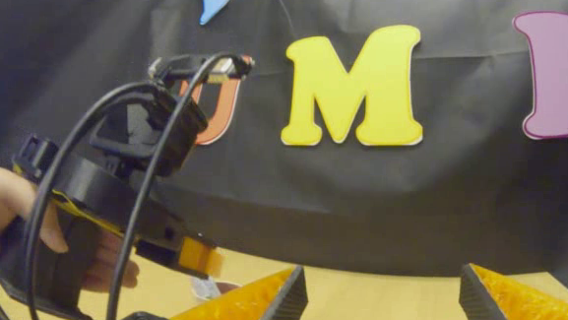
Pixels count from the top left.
What's the z-distance of the surface at (257,299) from the camera?
=> 4.8 inches
How far back from the lens is the surface at (283,203)?
=> 32.4 inches
what is distance of the surface at (366,230) to the camera
=> 28.0 inches
